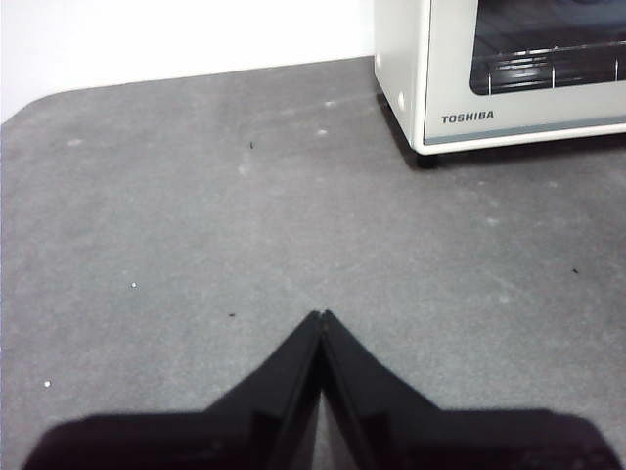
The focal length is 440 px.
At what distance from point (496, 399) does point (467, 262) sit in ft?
0.329

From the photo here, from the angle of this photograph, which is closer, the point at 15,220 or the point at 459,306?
the point at 459,306

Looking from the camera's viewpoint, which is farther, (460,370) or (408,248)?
(408,248)

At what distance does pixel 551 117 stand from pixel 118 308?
351 mm

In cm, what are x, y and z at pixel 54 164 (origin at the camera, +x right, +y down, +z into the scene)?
(-27.9, -7.5, 46.9)

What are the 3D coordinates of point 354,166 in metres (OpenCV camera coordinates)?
(0.032, -0.063, 0.410)

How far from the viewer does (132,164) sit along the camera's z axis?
1.479ft

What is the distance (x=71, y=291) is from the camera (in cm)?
30.6

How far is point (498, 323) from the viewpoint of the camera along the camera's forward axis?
25.2cm

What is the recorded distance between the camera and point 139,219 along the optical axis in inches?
14.56

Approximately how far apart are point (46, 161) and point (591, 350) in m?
0.517

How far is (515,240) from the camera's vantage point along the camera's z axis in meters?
0.307

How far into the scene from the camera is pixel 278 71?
64.5 centimetres

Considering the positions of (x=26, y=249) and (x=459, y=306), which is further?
(x=26, y=249)

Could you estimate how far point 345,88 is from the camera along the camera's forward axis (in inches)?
22.43

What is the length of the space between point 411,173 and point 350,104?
176mm

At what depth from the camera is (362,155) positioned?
425 mm

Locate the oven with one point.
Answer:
[510, 72]
